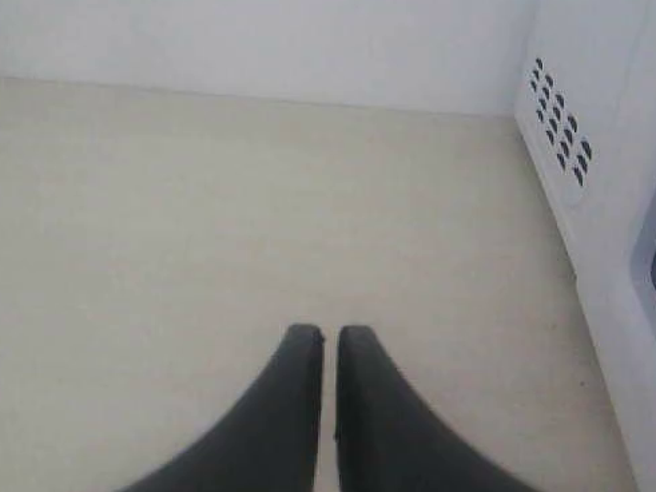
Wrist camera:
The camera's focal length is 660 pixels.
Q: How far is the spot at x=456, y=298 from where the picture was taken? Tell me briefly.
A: Somewhere near 42.6 cm.
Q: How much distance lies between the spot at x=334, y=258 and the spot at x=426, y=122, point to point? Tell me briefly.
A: Approximately 25.0 cm.
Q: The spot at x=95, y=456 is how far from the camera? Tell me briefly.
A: About 32.0 cm.
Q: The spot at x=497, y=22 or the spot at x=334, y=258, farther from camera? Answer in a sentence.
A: I'd go with the spot at x=497, y=22.
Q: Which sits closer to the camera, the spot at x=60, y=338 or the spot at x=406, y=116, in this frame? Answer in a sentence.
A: The spot at x=60, y=338 is closer to the camera.
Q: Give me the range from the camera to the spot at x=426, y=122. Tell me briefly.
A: Roughly 64.7 cm.
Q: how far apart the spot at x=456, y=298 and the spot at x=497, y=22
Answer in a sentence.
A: They're about 30.8 cm apart.
